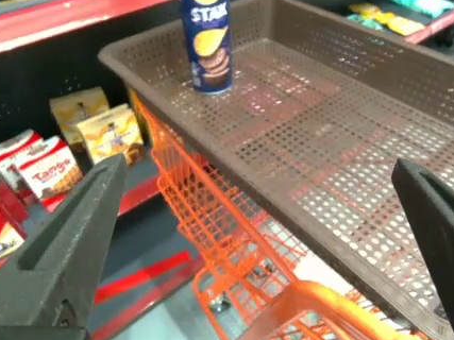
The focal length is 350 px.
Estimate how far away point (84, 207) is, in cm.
8.9
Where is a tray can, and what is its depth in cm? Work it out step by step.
Pixel: (207, 39)
Edge pixels: (185, 40), (230, 38)
Apparent size = √((230 − 185)² + (40 − 38)²) = 45 px
Real size ≈ 6.3 cm
Distance = focal length × real size ÷ apparent size = 350 × 6.3 ÷ 45 = 49.0 cm
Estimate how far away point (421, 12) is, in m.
1.42
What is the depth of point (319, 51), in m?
0.59
